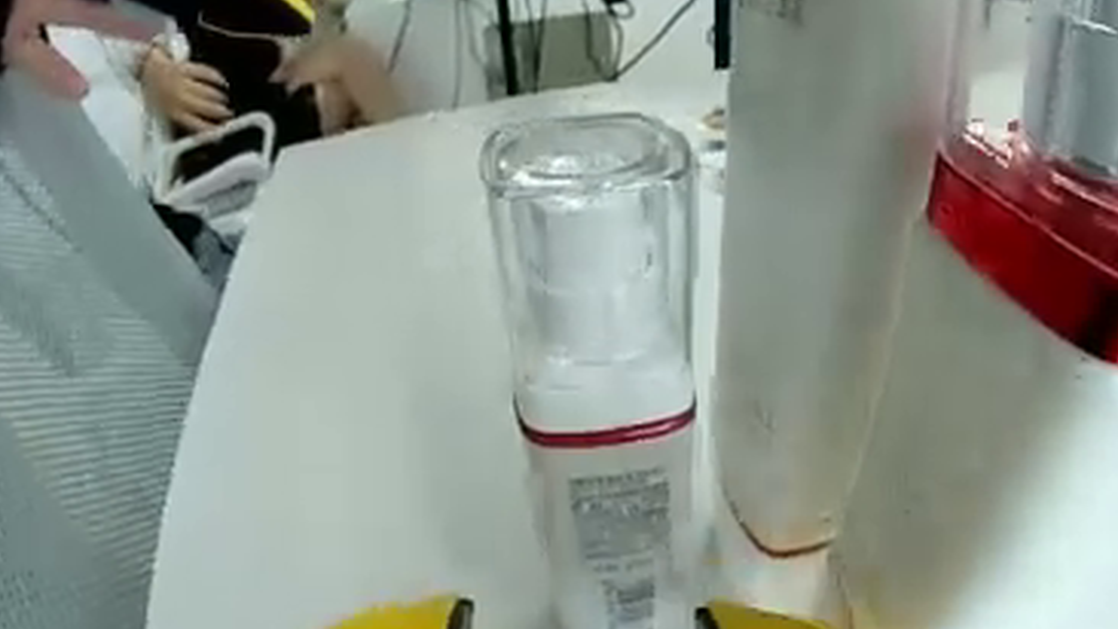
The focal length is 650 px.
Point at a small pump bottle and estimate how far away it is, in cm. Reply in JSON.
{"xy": [600, 370], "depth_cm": 9.0}
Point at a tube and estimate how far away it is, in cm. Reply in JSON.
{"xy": [835, 96], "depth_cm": 7.9}
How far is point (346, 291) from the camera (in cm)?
30.3
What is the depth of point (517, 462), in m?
0.202
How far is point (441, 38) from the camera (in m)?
1.708
